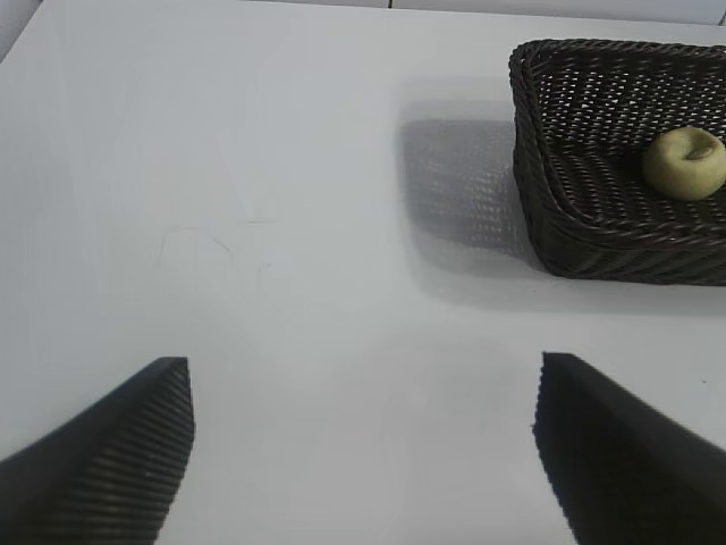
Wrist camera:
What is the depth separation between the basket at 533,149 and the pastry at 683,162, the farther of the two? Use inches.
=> 2.8 inches.
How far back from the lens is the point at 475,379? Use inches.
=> 14.3 inches.
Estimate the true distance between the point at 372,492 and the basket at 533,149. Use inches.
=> 9.4 inches.
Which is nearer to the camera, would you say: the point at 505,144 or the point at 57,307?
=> The point at 57,307.
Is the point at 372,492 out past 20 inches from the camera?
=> No.
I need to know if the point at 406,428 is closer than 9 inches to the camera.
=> No.
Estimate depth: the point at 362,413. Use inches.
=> 13.6 inches.
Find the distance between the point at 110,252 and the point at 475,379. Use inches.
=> 10.2 inches.
